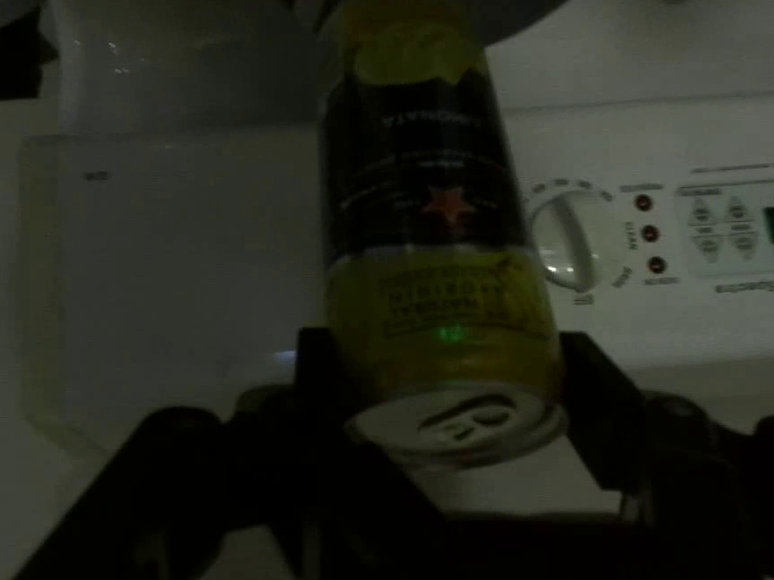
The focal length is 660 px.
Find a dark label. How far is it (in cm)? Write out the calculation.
Position in the image: (421, 190)
Endpoints: (323, 171), (506, 153)
Apparent span = √((506 - 323)² + (171 - 153)²) = 184 px
True span ≈ 4.6 cm
Distance from the camera = focal length · true span / apparent span = 660 · 4.6 / 184 = 16.5 cm
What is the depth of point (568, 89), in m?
0.459
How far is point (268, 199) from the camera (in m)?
0.342
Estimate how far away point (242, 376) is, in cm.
32.1
